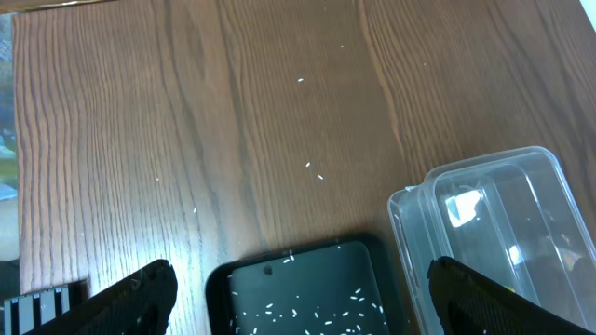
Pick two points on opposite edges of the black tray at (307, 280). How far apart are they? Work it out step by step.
Physical size ~ 20.8 cm
Opposite edges: (206, 284), (396, 284)
Size in pixels = 396 - 206 = 190 px
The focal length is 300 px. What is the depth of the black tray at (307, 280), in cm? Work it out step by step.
Depth = focal length * physical size / size in pixels = 300 * 20.8 / 190 = 32.8 cm
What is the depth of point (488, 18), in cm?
42.9
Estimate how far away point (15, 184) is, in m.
0.334
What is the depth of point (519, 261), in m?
0.341
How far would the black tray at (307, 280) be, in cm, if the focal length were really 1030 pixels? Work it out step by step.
Depth = focal length * physical size / size in pixels = 1030 * 20.8 / 190 = 112.8 cm
